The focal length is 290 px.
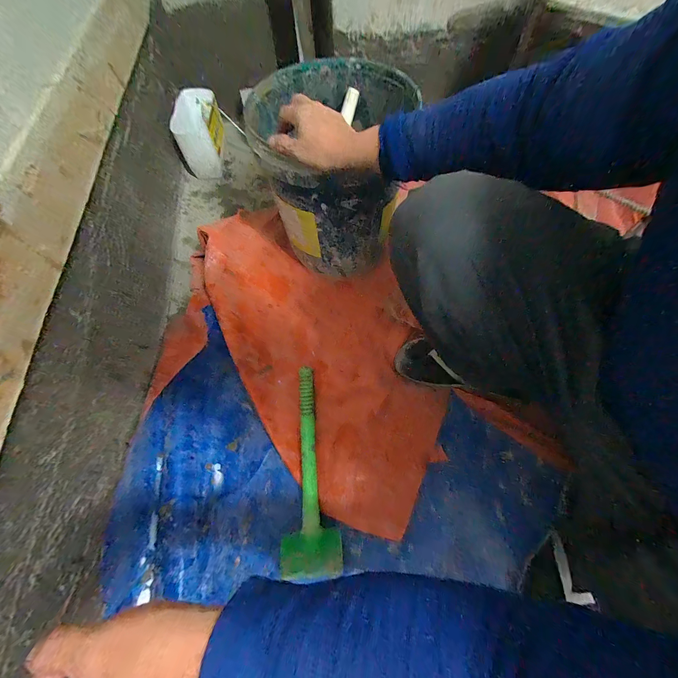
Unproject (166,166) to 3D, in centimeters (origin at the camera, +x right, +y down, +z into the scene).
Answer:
(-48.7, -48.7, 82.4)

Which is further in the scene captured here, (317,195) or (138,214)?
(138,214)

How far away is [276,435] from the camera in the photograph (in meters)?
0.568

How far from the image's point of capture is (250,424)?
603 millimetres

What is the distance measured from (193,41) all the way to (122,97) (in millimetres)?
416

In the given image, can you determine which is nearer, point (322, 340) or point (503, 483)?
point (503, 483)

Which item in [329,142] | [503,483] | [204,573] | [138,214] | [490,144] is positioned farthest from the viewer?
[138,214]

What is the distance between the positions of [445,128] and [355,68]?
1.299ft

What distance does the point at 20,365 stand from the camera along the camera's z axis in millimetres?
349

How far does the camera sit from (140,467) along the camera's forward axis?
20.86 inches

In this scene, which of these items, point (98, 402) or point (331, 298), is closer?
point (98, 402)

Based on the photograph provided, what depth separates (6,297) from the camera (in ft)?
1.127

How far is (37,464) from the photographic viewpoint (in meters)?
0.367

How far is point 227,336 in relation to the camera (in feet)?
2.061

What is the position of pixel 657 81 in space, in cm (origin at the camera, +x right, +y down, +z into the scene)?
(25.0, -20.2, 22.9)

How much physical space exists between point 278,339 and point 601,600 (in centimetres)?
67.8

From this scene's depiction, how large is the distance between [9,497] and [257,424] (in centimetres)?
34.2

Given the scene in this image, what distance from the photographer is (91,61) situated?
0.542 m

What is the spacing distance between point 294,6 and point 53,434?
3.695 ft

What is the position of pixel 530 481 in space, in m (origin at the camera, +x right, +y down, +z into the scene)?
(0.334, 0.249, 0.510)

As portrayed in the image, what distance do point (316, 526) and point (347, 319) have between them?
0.413 meters

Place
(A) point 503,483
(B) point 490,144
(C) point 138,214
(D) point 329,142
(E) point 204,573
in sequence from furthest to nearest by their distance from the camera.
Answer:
(C) point 138,214 > (A) point 503,483 > (E) point 204,573 > (D) point 329,142 > (B) point 490,144

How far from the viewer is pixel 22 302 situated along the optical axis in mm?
361
